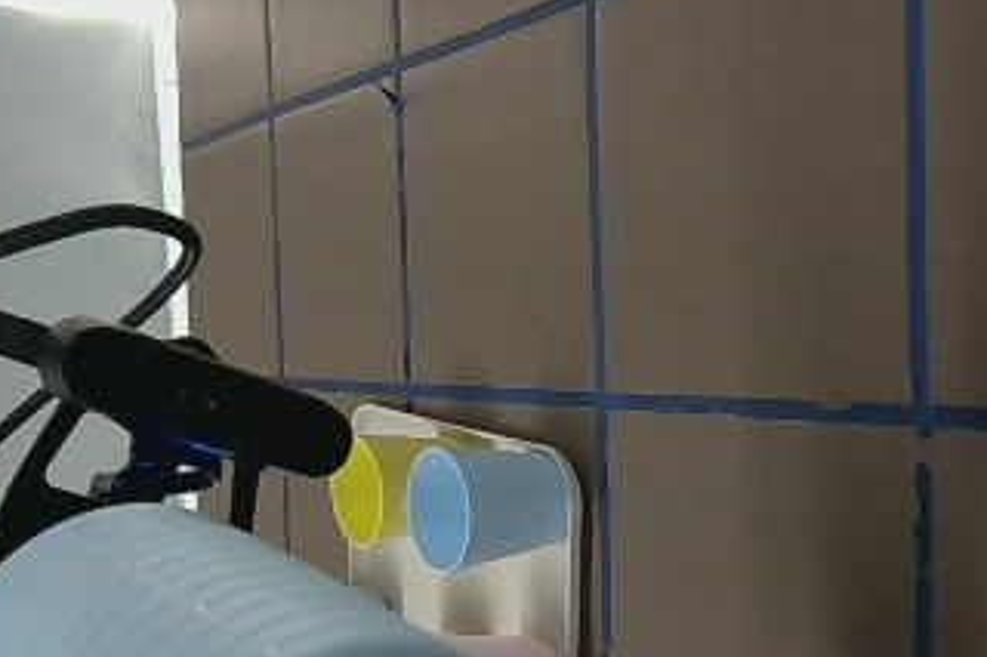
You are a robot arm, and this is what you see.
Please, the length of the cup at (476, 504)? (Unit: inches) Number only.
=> 3.9
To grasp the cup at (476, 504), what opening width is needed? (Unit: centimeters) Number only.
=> 6.4
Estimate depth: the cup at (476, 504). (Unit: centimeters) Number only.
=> 83.5
